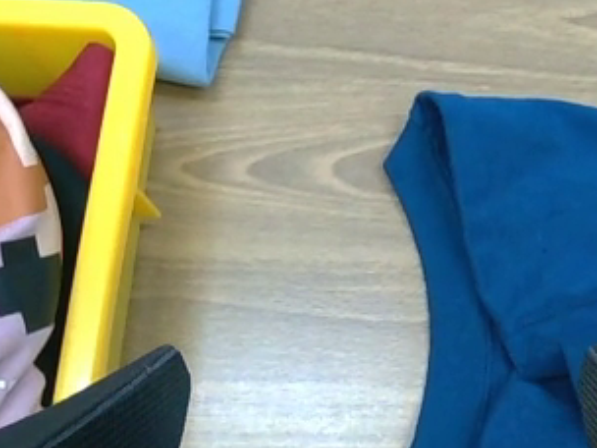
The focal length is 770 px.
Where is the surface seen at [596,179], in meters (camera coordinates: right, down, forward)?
(0.123, -0.019, 0.305)

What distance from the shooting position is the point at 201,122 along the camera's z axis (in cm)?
34.2

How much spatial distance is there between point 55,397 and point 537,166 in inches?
7.84

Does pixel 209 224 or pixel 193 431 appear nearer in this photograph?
pixel 193 431

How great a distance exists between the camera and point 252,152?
33.6cm

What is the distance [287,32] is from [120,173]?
12.1 cm

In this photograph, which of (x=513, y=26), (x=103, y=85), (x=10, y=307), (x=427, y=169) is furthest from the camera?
(x=513, y=26)

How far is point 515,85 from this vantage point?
333mm

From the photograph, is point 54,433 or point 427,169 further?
point 427,169

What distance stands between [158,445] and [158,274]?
0.627 ft

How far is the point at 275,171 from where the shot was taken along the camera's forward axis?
0.332 m

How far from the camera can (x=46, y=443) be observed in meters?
0.100

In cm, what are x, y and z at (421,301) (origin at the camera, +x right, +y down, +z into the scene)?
(5.0, 3.1, 30.7)

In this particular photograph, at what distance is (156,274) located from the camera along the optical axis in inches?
12.72

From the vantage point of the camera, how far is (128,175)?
0.889ft

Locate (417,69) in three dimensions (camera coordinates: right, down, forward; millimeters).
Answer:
(53, -68, 340)

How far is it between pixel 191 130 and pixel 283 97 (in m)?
0.042

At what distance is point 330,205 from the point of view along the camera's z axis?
324 millimetres

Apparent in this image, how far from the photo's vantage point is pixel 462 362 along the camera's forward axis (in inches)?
11.56

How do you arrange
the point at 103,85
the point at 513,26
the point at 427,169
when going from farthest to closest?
the point at 513,26 > the point at 427,169 > the point at 103,85

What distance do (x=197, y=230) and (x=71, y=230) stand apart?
0.064 meters

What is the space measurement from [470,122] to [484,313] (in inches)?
3.14

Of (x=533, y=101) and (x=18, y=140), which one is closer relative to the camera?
(x=18, y=140)
